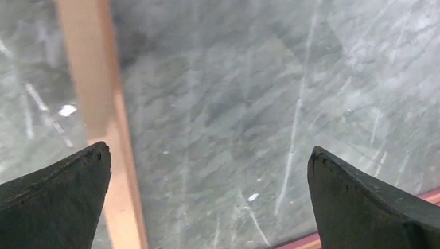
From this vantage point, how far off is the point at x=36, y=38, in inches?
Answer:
6.0 inches
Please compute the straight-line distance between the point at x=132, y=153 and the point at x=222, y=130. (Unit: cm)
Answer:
5.6 centimeters
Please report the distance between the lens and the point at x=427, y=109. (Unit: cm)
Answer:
28.2 centimeters
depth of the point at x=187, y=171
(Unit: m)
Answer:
0.220 meters
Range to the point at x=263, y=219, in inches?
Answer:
10.7 inches
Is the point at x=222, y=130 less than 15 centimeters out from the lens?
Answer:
no
